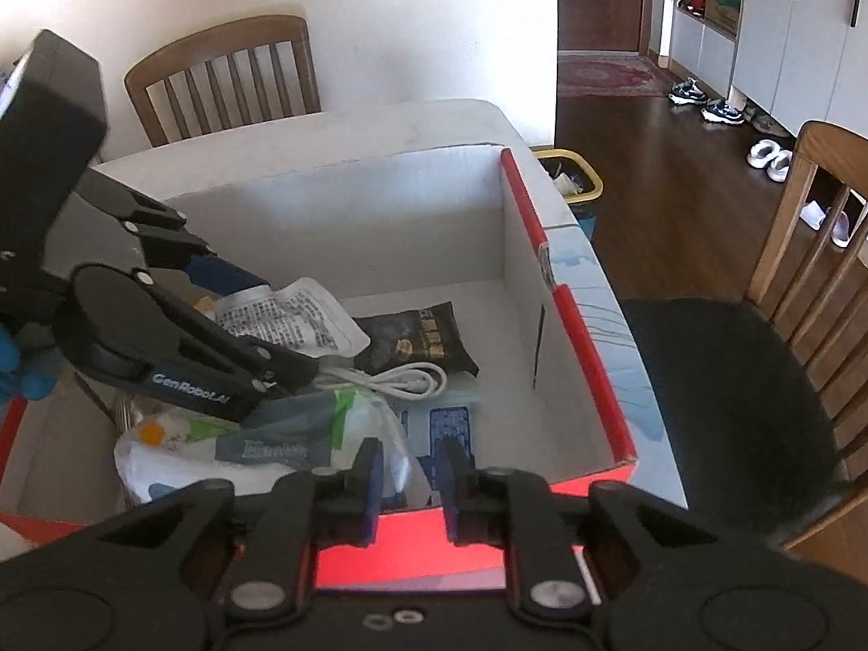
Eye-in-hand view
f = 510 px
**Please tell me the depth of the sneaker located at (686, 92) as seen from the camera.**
2019 mm

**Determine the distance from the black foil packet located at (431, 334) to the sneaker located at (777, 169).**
2061 mm

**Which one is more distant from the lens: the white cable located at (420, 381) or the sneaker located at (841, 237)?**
the sneaker

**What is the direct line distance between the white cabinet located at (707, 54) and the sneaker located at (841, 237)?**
1233 mm

